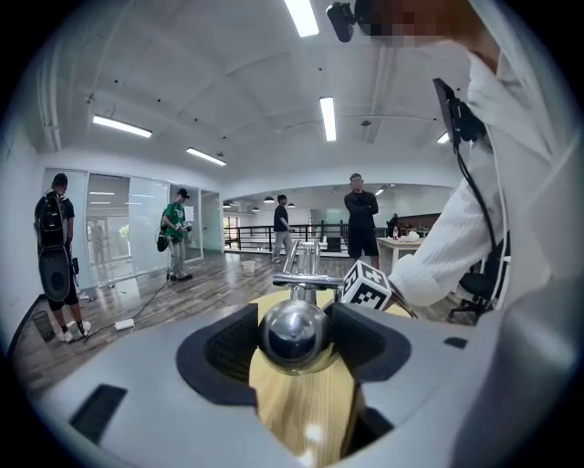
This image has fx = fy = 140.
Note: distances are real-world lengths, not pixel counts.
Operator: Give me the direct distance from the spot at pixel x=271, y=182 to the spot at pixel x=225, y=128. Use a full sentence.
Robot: Measured in 3D, the distance from the spot at pixel x=271, y=182 to the spot at pixel x=225, y=128 is 7.1 ft.
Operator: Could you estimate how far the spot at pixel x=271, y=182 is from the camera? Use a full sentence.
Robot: Looking through the camera, the spot at pixel x=271, y=182 is about 14.3 ft away.
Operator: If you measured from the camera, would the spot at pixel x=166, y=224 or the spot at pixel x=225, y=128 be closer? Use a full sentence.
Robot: Measured from the camera, the closer of the spot at pixel x=166, y=224 and the spot at pixel x=225, y=128 is the spot at pixel x=166, y=224.
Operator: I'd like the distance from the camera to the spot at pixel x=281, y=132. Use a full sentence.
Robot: Seen from the camera, the spot at pixel x=281, y=132 lies at a depth of 11.6 ft.
